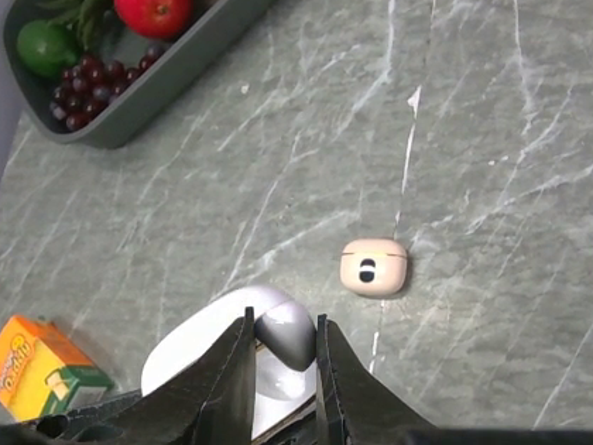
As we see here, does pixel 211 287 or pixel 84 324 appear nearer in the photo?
pixel 211 287

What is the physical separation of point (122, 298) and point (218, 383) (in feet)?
1.62

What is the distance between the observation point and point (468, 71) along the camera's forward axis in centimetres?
47.7

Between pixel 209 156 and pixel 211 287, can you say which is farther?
pixel 209 156

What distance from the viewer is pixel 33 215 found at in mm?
650

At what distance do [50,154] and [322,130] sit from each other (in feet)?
1.15

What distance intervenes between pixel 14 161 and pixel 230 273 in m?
0.36

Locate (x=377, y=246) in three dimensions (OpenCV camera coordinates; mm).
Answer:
(64, 19, 439)

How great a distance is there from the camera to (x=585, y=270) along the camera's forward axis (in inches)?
15.43

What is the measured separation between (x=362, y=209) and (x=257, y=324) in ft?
1.15

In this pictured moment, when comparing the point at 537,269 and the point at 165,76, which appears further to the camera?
the point at 165,76

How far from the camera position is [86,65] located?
59.9 cm

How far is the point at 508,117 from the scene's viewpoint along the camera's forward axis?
45.0 centimetres

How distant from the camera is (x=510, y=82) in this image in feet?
1.50

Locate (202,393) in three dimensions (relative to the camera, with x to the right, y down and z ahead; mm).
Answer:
(-16, 29, 91)

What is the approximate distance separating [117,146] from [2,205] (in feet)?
0.61

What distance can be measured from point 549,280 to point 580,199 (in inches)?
2.55

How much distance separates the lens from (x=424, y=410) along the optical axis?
0.41m

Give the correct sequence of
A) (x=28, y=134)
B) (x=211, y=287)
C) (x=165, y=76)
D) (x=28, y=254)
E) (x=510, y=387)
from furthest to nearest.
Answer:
(x=28, y=134) > (x=28, y=254) > (x=165, y=76) > (x=211, y=287) > (x=510, y=387)

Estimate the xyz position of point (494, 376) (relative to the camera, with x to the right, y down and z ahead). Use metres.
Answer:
(0.145, 0.112, 0.395)

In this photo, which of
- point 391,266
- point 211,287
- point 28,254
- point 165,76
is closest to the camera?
point 391,266

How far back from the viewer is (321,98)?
53.1 cm

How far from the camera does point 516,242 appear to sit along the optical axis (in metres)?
0.42
